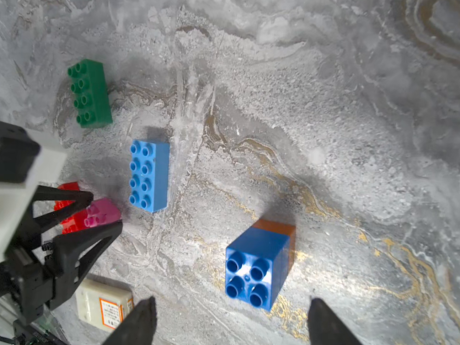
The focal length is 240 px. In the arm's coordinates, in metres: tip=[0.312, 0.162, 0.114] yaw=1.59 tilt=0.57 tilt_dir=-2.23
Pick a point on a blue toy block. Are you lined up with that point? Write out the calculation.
Blue toy block: at (258, 254)
Going straight down, the gripper lands at: (274, 258)
Gap right in the picture ≈ -0.009 m
Gap up in the picture ≈ 0.002 m
Picture right, in the arm's axes = (cos(yaw), sin(yaw)) = (cos(1.59), sin(1.59)) = (-0.019, 1.000)
Picture up, in the arm's axes = (-sin(yaw), cos(yaw)) = (-1.000, -0.019)
Move = gap right * picture right + gap up * picture up = -0.009 * (-0.019, 1.000) + 0.002 * (-1.000, -0.019) = (-0.002, -0.009) m
Target = tip + move = (0.312, 0.162) + (-0.002, -0.009) = (0.310, 0.153) m
Distance to move = sqrt((-0.002)^2 + (-0.009)^2) = 0.009 m
Lined up (within 0.02 m)? 0.009 < 0.02, so yes
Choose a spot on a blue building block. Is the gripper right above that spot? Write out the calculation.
Blue building block: at (149, 165)
Going straight down, the gripper lands at: (274, 258)
Gap right in the picture ≈ -0.133 m
Gap up in the picture ≈ 0.046 m
Picture right, in the arm's axes = (cos(yaw), sin(yaw)) = (cos(1.59), sin(1.59)) = (-0.019, 1.000)
Picture up, in the arm's axes = (-sin(yaw), cos(yaw)) = (-1.000, -0.019)
Move = gap right * picture right + gap up * picture up = -0.133 * (-0.019, 1.000) + 0.046 * (-1.000, -0.019) = (-0.043, -0.134) m
Target = tip + move = (0.312, 0.162) + (-0.043, -0.134) = (0.269, 0.028) m
Distance to move = sqrt((-0.043)^2 + (-0.134)^2) = 0.141 m
Lined up (within 0.02 m)? 0.141 >= 0.02, so no
